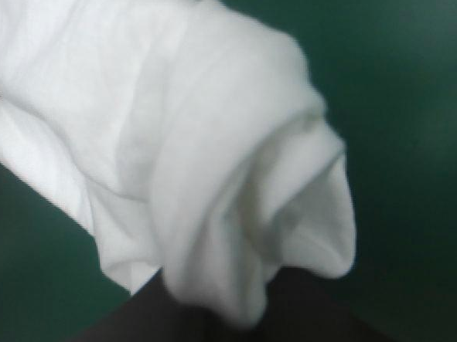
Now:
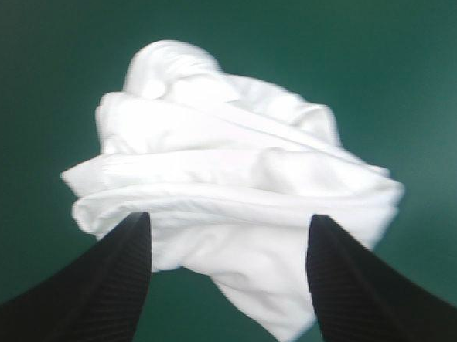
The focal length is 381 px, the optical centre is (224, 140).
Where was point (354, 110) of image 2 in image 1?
out of view
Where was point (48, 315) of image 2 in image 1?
on the gripper
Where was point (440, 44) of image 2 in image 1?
out of view
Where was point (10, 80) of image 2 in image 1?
out of view
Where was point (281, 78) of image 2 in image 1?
out of view
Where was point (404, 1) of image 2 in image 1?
out of view
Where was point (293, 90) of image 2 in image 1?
out of view
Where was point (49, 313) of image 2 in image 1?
on the gripper
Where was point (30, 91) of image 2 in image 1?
out of view
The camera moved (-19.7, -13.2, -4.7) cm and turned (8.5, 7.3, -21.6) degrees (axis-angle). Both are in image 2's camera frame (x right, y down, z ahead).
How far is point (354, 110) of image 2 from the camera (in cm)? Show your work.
Match in image 1: out of view, so can't triangulate
Depth by eye: about 25.8 cm
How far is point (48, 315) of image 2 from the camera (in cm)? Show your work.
Match in image 1: it moves with the camera, so can't triangulate
Depth by eye: about 6.6 cm
